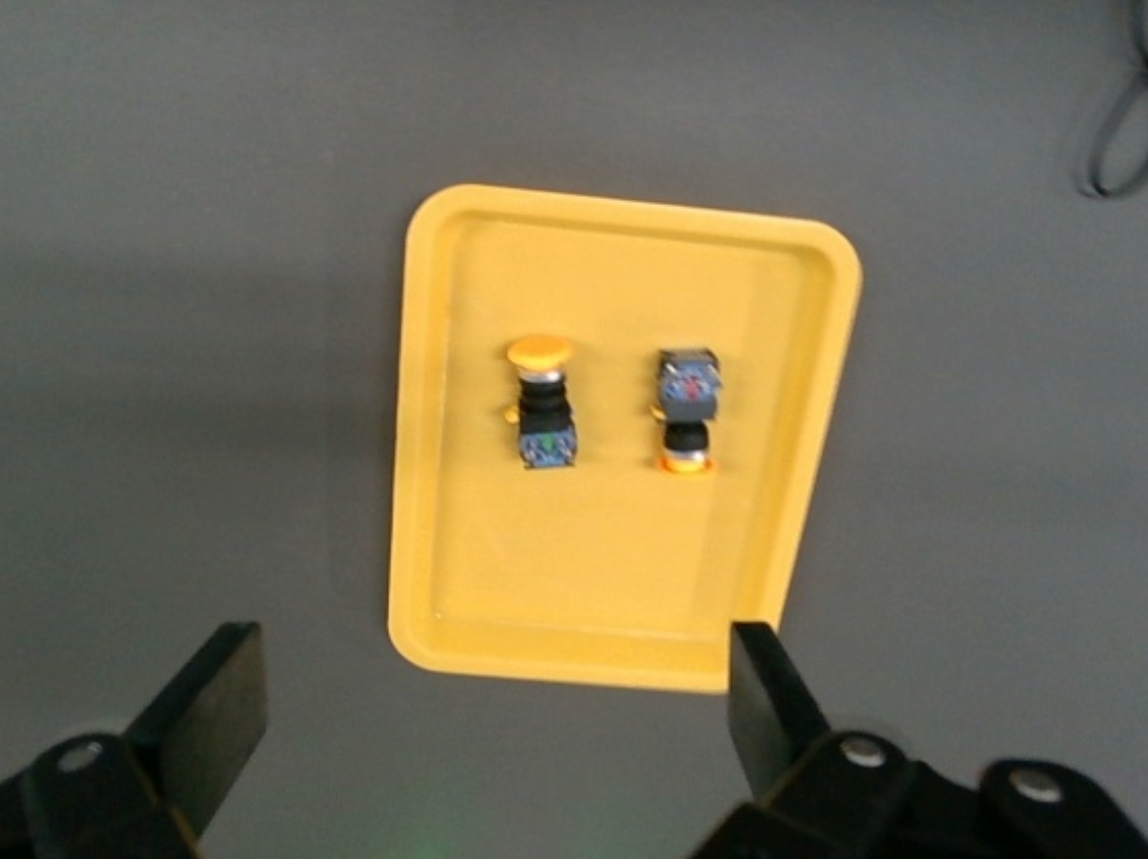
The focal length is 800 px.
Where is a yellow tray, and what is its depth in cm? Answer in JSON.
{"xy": [606, 571], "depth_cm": 55.7}
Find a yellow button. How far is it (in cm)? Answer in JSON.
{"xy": [539, 352], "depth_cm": 47.6}
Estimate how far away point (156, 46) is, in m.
0.446
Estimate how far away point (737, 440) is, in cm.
52.5
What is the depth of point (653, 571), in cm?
55.7
